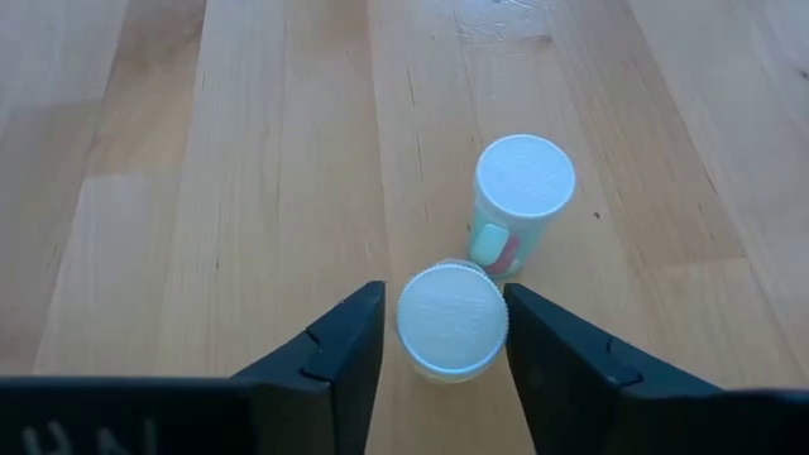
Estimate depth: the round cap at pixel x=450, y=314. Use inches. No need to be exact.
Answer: 4
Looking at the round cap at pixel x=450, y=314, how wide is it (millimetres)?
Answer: 25
